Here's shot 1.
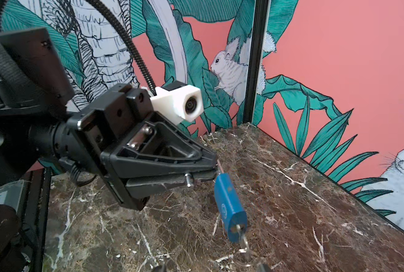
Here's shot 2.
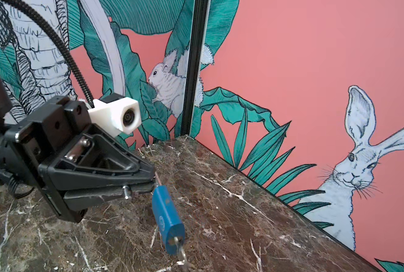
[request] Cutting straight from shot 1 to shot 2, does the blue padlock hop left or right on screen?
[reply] left
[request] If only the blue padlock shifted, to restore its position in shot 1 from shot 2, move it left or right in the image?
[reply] right
